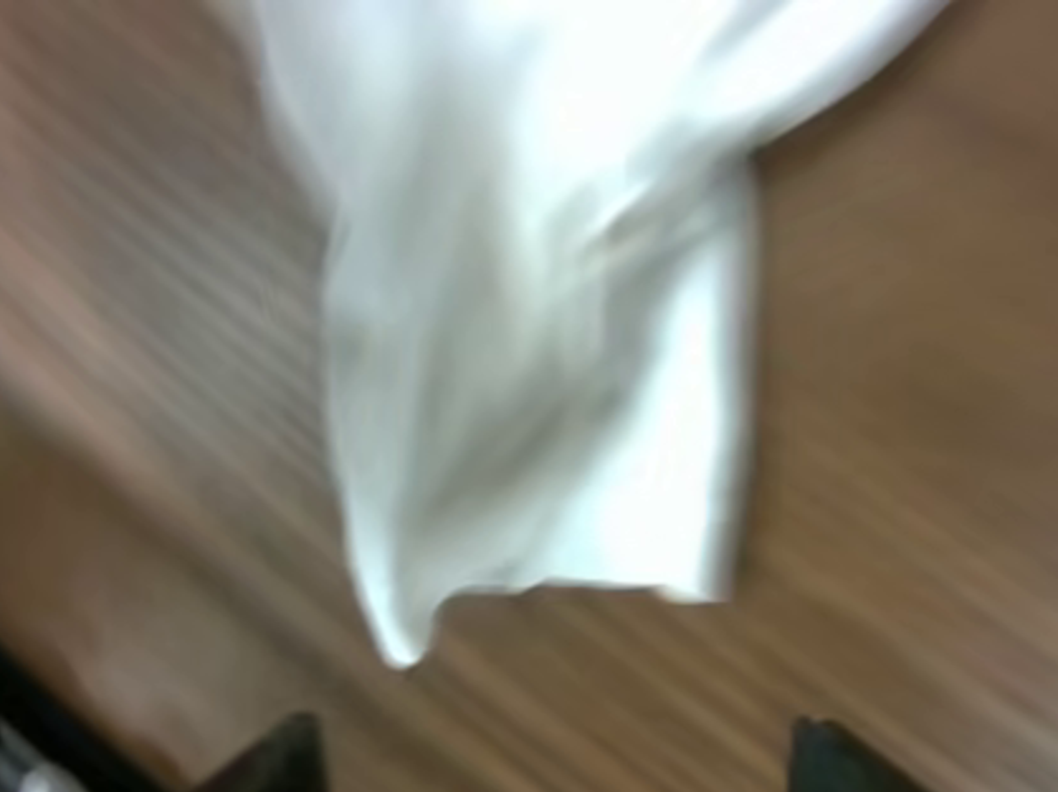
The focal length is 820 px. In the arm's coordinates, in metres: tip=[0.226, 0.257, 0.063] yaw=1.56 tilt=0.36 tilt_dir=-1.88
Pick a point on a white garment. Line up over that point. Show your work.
White garment: pixel (520, 135)
Where the gripper would land: (711, 515)
Error right in the picture ≈ -0.038 m
Error up in the picture ≈ 0.071 m
Picture right, in the arm's axes = (cos(yaw), sin(yaw)) = (cos(1.56), sin(1.56)) = (0.011, 1.000)
Picture up, in the arm's axes = (-sin(yaw), cos(yaw)) = (-1.000, 0.011)
Move = error right * picture right + error up * picture up = -0.038 * (0.011, 1.000) + 0.071 * (-1.000, 0.011) = (-0.071, -0.037) m
New position = tip + move = (0.226, 0.257) + (-0.071, -0.037) = (0.155, 0.220) m
Length of the move = sqrt((-0.071)^2 + (-0.037)^2) = 0.080 m
Lined up to begin with (within 0.02 m)? 0.080 >= 0.02, so no
